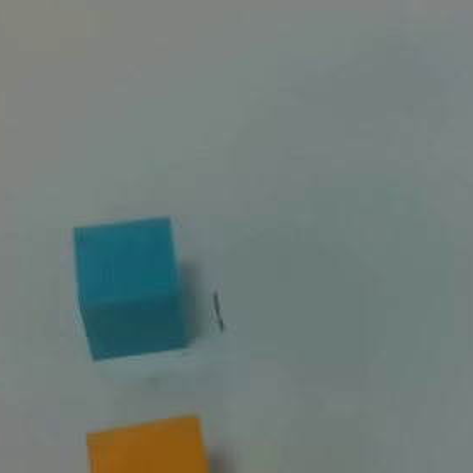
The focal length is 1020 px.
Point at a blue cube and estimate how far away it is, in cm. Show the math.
Location: (128, 274)
Edge pixels: (121, 224), (137, 354)
Span in pixels = √((137 − 121)² + (354 − 224)²) = 131 px
Physical span ≈ 5.4 cm
Depth = focal length × physical span ÷ span in pixels = 1020 × 5.4 ÷ 131 = 42.0 cm
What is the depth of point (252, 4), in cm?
57.5
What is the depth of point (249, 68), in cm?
54.3
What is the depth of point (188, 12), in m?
0.57
